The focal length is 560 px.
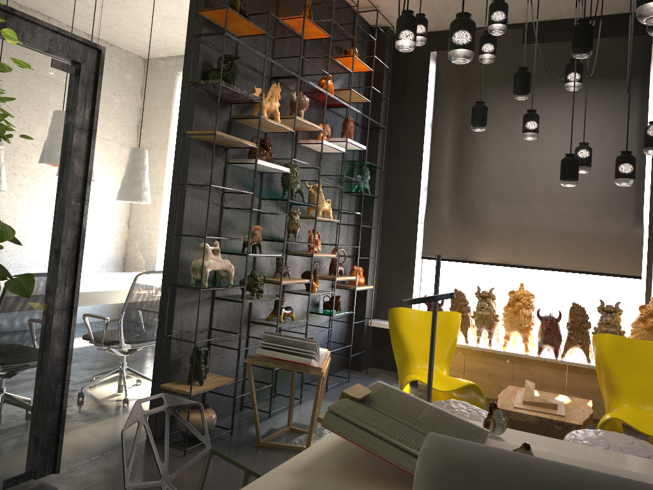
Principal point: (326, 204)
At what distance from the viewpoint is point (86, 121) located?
10.4ft

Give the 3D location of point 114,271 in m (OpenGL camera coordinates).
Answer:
(-1.28, -0.41, -3.41)

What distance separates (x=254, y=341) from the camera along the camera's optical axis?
15.3 feet

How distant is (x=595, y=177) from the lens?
5.65m

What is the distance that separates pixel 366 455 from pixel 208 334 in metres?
2.66

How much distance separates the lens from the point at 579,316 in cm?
500

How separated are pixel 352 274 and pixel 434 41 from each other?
9.35 feet

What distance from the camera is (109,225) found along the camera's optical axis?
3356 millimetres

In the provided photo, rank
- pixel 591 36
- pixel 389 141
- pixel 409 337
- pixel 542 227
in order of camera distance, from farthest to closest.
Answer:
pixel 389 141 > pixel 542 227 > pixel 409 337 > pixel 591 36

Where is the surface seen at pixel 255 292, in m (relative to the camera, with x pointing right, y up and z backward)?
(-0.52, -0.65, -4.13)

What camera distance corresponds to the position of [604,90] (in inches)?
224

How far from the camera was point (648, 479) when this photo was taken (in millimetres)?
1583

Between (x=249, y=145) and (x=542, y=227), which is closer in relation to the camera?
(x=249, y=145)

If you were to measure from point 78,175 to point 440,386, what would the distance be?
3.05 metres

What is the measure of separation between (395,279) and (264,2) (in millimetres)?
3398

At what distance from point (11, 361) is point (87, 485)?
0.81m

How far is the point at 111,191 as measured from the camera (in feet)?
11.0

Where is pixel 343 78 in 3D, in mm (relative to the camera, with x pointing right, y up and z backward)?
(178, 1326, -5941)

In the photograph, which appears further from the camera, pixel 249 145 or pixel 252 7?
pixel 252 7

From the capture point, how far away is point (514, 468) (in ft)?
3.87

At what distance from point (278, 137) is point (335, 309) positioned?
1848mm

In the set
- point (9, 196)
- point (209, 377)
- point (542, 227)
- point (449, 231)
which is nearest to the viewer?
point (9, 196)

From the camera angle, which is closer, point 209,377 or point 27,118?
point 27,118
